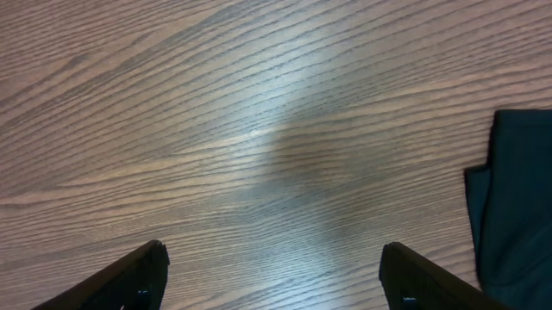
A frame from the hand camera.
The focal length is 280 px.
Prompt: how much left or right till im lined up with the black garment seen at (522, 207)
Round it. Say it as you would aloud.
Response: Right by twenty-three centimetres.

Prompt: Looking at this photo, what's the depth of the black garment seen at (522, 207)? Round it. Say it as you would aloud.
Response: Twenty-six centimetres.

